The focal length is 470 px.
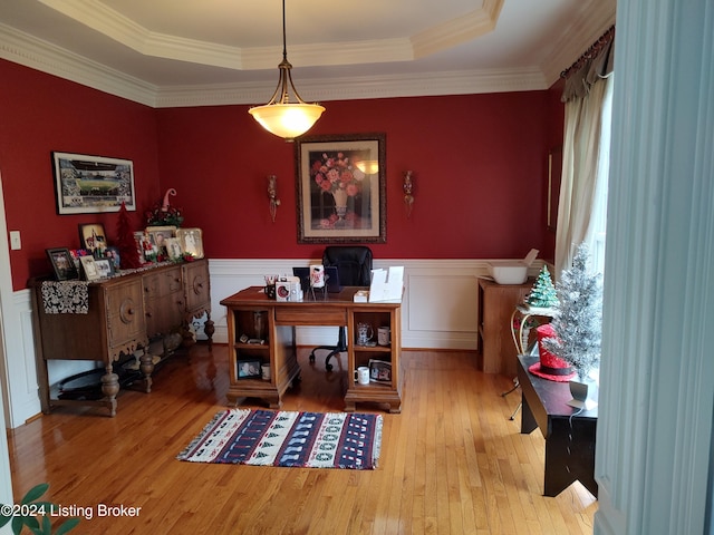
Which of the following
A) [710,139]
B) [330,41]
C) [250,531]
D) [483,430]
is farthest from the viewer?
[330,41]

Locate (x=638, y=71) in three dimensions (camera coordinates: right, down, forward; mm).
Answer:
(429, -298, 712)

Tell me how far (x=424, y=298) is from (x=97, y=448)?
3127 mm

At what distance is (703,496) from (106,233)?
4.50 meters

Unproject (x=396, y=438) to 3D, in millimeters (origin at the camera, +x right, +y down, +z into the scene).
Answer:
(260, 1124, 3068)

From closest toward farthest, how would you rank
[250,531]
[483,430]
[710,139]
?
1. [710,139]
2. [250,531]
3. [483,430]

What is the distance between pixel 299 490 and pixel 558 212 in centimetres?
278

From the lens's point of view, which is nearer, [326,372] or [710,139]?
[710,139]

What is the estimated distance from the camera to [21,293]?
11.0ft

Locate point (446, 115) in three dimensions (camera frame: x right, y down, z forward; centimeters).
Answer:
(89, -151, 464)

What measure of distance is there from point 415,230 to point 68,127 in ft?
10.5

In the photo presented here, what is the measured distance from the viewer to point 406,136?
471 cm

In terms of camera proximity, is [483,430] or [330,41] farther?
[330,41]

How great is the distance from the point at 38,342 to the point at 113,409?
2.44ft

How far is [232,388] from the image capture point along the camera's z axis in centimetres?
356

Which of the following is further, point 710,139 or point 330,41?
point 330,41

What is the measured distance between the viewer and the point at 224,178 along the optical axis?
16.6 feet

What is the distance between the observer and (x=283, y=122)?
290cm

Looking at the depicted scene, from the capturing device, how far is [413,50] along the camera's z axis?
4062 mm

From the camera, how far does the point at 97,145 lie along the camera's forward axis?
4.13 m

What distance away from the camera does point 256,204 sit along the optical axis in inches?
198

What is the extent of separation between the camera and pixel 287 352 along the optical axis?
3.81m

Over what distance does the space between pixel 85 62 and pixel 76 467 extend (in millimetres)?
3147
